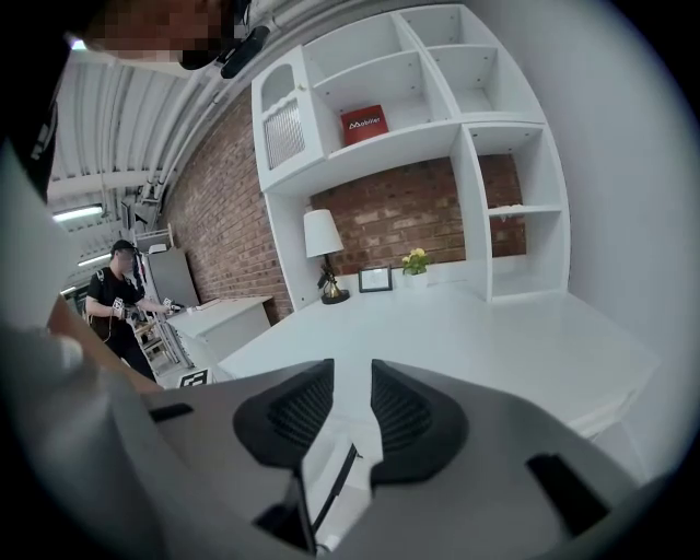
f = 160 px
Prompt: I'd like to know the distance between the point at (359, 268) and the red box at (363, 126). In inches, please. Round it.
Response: about 25 in

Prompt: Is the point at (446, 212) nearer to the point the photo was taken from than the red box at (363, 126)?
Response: nope

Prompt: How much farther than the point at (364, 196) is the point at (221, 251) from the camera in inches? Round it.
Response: about 22 in

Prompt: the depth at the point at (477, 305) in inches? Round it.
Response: about 16 in

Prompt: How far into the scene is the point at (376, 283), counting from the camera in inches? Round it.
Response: about 28 in

